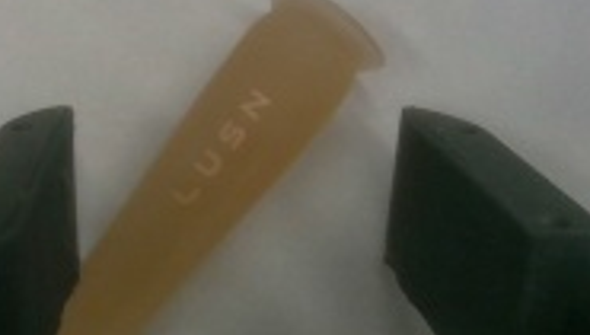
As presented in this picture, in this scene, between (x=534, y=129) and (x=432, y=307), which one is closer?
(x=432, y=307)

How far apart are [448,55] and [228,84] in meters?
0.04

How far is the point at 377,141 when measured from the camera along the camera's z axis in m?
0.12

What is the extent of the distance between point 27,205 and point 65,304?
0.04m

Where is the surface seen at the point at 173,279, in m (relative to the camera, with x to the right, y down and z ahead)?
(-0.018, 0.016, 0.102)

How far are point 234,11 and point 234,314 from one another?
0.05 meters

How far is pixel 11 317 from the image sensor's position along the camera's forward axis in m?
0.07

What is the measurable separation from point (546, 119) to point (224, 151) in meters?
0.06

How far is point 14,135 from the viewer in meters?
0.08

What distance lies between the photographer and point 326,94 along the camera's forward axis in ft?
0.34

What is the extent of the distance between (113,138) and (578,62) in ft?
0.26

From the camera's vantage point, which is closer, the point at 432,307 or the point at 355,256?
the point at 432,307

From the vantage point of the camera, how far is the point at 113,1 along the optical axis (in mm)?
116

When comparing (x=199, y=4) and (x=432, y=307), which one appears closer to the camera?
(x=432, y=307)

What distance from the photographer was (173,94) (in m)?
0.12

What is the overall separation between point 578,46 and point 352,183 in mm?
44

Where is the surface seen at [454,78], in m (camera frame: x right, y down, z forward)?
(0.026, -0.015, 0.120)

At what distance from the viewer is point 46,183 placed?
75mm

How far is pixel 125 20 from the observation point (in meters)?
0.12

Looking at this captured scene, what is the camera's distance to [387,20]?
4.72 inches

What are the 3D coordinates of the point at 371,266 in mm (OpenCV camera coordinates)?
(11, 15, 116)
